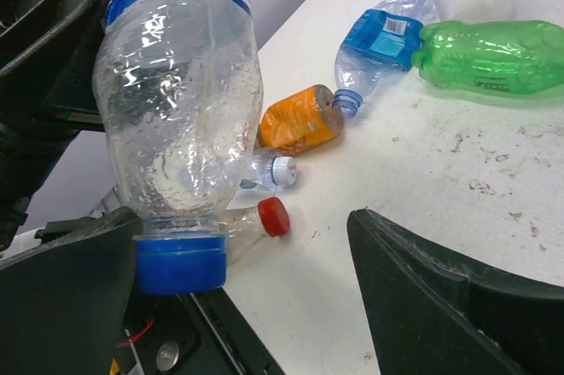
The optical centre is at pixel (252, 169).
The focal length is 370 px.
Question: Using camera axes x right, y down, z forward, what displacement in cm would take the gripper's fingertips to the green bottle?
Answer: (22.3, -11.3, 16.1)

